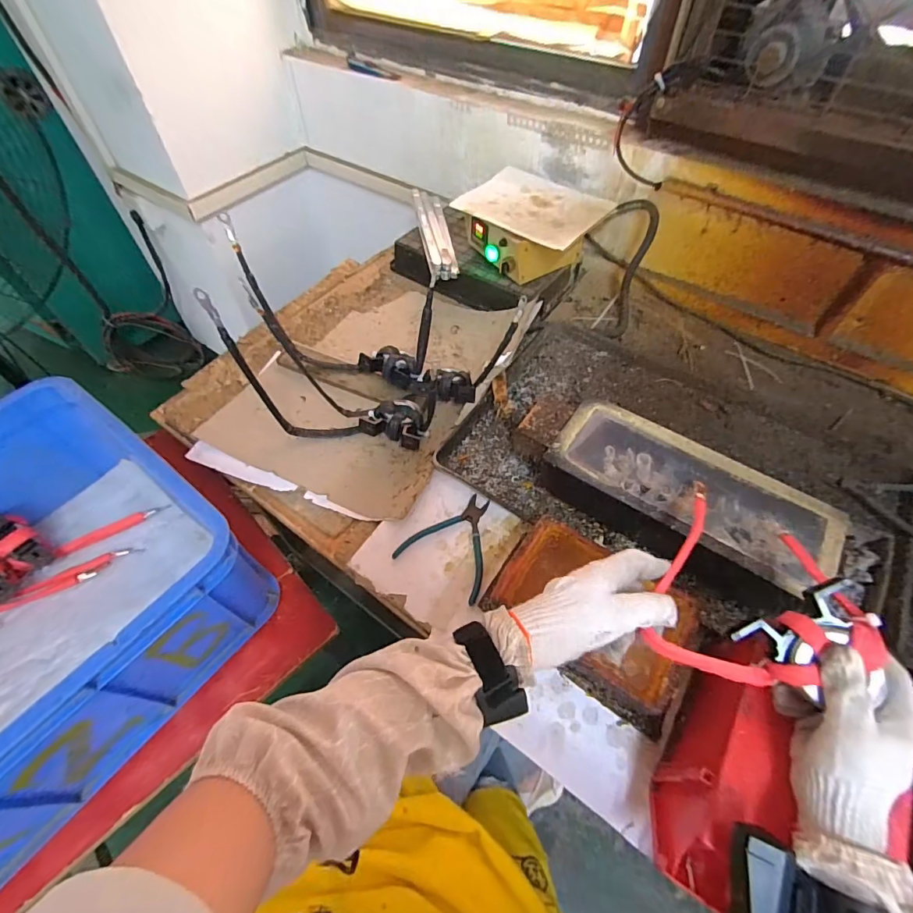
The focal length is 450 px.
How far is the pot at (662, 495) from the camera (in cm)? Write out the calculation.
Edge pixels: (556, 438), (837, 571)
Physical size: about 41.0 cm
Size in the image = sqrt((837 - 556)^2 + (571 - 438)^2) = 311 px
Depth = focal length * physical size / size in the image = 450 * 41.0 / 311 = 59.3 cm
